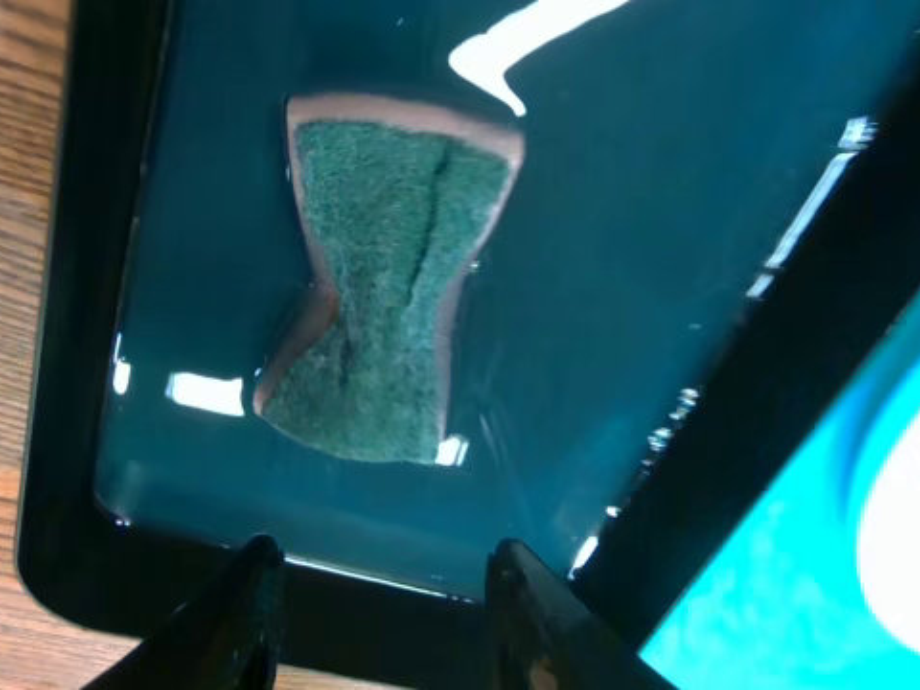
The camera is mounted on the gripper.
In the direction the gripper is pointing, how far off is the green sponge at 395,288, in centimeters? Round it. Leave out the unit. 7
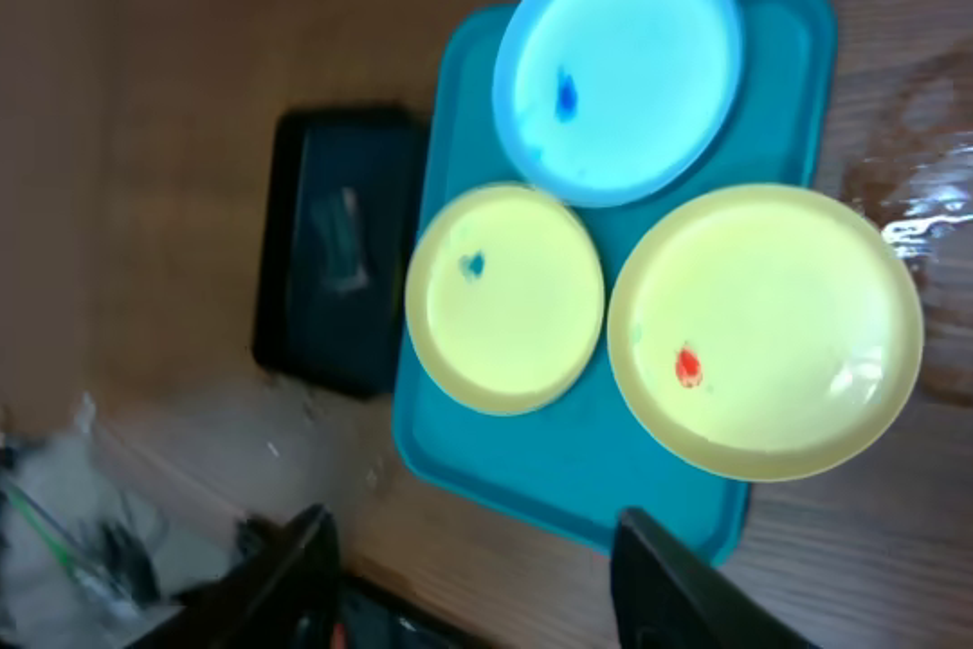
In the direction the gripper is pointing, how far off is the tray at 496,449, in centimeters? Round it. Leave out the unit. 34
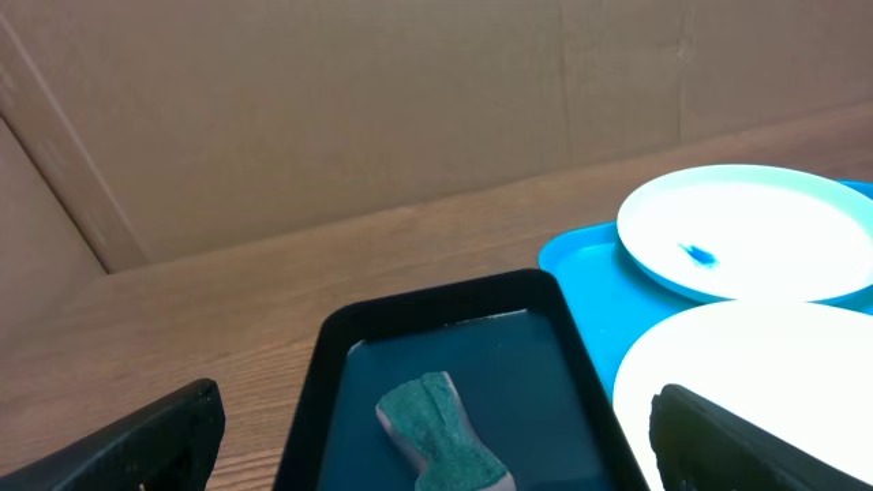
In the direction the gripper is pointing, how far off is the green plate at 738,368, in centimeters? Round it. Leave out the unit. 14
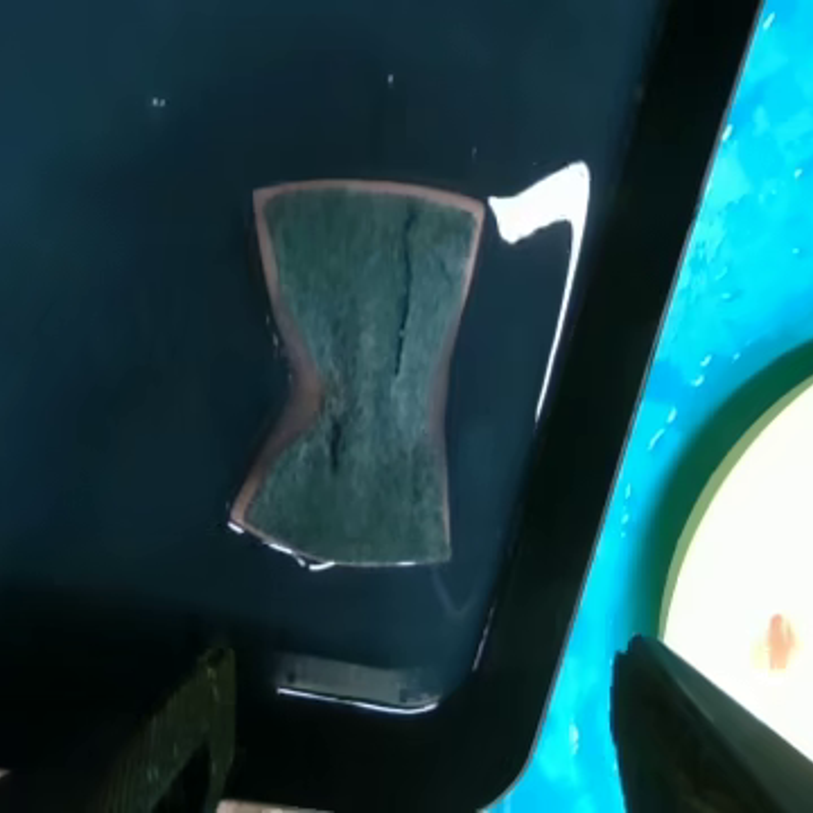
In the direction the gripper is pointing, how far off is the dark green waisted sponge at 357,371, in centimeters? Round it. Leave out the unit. 9
